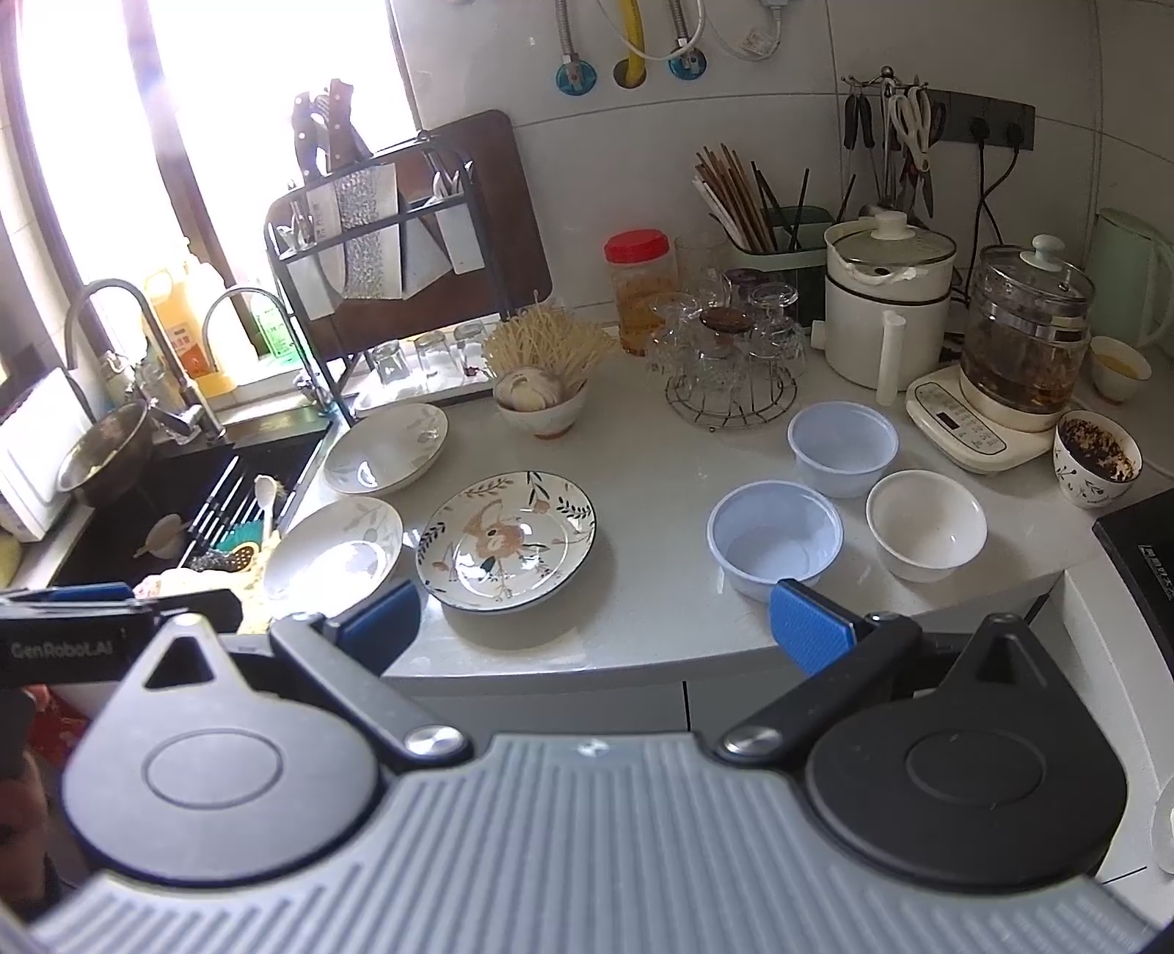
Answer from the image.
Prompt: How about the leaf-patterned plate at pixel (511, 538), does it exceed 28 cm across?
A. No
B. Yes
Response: A

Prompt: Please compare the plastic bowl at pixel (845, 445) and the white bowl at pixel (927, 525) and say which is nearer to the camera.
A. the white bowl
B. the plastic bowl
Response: A

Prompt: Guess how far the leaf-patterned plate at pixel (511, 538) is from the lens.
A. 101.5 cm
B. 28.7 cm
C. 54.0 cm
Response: C

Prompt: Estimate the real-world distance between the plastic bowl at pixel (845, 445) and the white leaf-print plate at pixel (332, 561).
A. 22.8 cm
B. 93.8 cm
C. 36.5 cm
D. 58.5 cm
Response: D

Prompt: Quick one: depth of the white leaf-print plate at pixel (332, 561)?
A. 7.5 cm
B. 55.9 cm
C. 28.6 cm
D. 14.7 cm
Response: B

